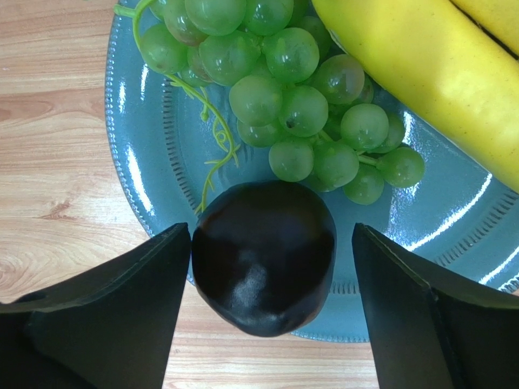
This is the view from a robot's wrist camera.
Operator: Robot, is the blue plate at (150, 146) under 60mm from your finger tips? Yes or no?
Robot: no
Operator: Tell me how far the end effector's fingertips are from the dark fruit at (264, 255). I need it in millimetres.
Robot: 26mm
